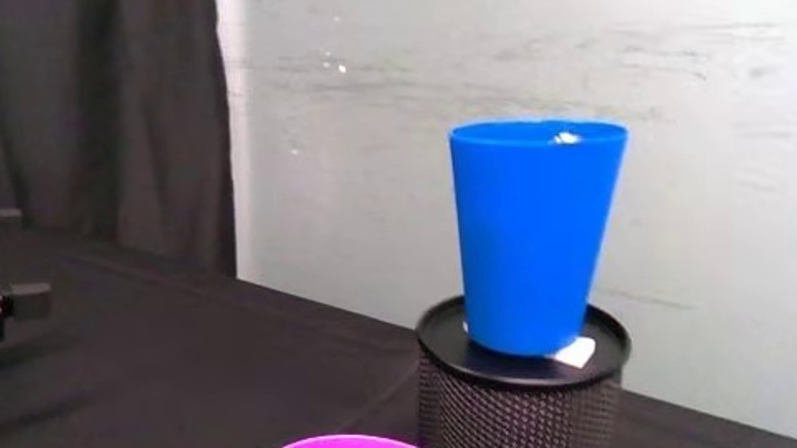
Query: What's the grasp width for the blue cup at (534, 179) (cm)? Just the number.
Result: 5.0
Query: What distance is the blue cup at (534, 179) from the camera at (cm)? Just the number.
Result: 21.5
Query: Please estimate the real-world length of the blue cup at (534, 179), taking its longest visible dimension. Measure in cm. Just the number.
Result: 9.5
